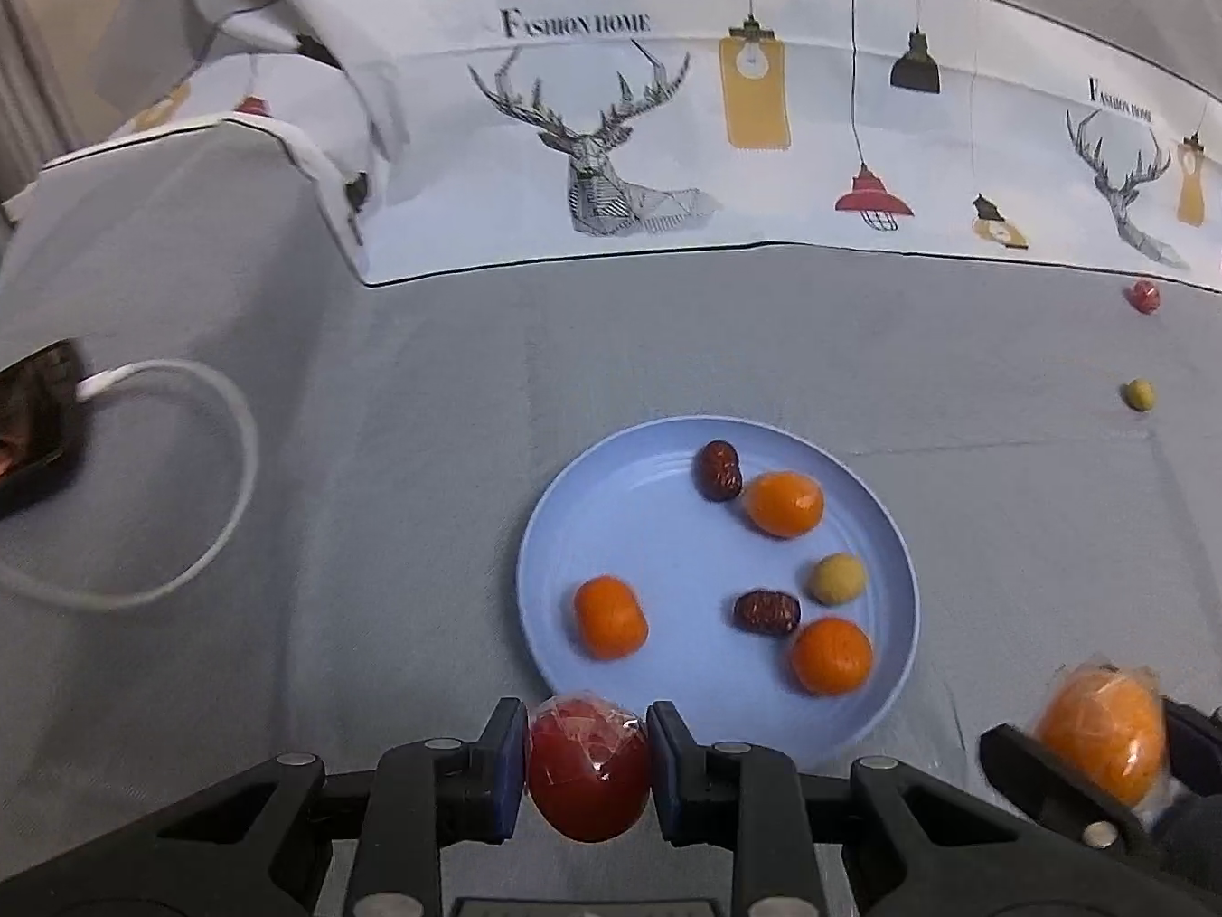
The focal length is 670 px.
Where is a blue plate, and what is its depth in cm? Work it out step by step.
Position in the image: (627, 515)
Endpoints: (532, 514), (916, 646)
Apparent size = √((916 - 532)² + (646 - 514)²) = 406 px
Physical size ≈ 19.8 cm
Distance = focal length · physical size / apparent size = 670 · 19.8 / 406 = 32.7 cm
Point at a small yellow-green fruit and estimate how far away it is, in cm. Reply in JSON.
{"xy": [838, 575], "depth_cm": 31.4}
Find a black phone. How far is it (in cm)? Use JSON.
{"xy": [20, 416], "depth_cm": 18.5}
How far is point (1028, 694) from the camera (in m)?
0.29
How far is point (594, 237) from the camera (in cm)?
48.4
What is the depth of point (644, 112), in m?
0.48
